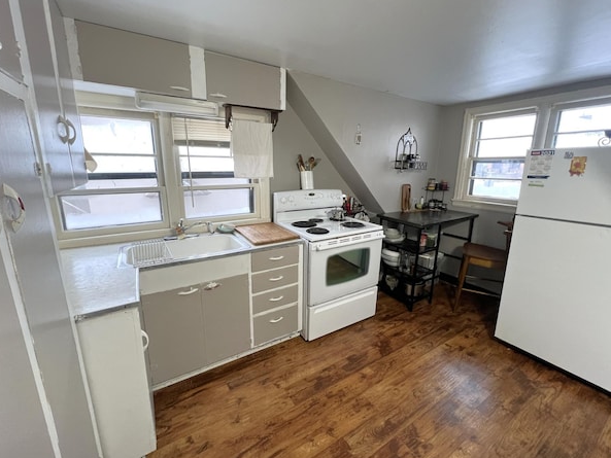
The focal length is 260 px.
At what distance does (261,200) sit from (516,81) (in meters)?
2.53

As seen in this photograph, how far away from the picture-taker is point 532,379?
6.31ft

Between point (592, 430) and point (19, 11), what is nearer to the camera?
point (19, 11)

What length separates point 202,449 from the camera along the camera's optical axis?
1431 mm

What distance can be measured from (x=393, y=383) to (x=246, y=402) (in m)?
1.01

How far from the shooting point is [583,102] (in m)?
2.29

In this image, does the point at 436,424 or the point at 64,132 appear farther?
the point at 436,424

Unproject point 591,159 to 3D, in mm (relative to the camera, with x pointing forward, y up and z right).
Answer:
(1662, 455, 1848)

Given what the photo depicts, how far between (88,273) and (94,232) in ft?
1.98

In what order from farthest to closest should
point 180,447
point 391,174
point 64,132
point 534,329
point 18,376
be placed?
point 391,174
point 534,329
point 180,447
point 64,132
point 18,376

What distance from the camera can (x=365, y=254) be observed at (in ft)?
8.06

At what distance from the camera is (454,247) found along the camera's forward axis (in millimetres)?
3336

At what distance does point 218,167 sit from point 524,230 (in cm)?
255

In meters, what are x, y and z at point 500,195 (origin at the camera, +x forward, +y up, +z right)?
(2.99, 0.40, 2.25)

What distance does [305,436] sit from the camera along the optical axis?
1.50m

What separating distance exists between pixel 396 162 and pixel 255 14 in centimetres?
215

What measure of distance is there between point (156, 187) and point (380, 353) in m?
2.25

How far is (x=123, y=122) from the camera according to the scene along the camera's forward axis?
189 cm

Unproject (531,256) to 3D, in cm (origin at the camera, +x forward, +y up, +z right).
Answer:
(201, -21, 174)

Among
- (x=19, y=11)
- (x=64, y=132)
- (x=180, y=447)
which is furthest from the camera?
(x=180, y=447)

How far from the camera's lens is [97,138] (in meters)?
1.82

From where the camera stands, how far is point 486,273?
304 centimetres

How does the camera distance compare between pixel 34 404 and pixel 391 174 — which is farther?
pixel 391 174
